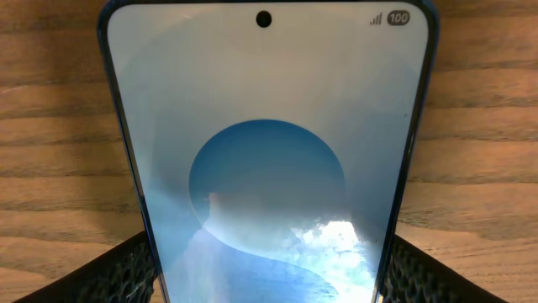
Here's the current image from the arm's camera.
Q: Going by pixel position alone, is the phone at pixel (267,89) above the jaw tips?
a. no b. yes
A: b
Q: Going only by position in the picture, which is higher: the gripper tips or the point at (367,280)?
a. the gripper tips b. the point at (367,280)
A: a
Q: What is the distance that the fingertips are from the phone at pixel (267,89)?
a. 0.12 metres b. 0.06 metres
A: b
